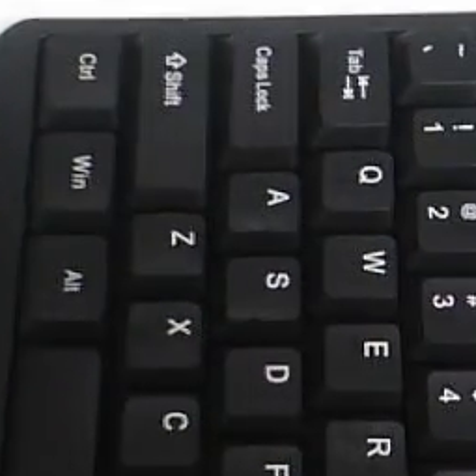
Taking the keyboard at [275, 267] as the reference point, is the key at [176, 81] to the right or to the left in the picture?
left
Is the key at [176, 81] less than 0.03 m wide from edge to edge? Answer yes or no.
yes
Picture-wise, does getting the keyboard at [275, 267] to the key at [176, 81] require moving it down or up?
up
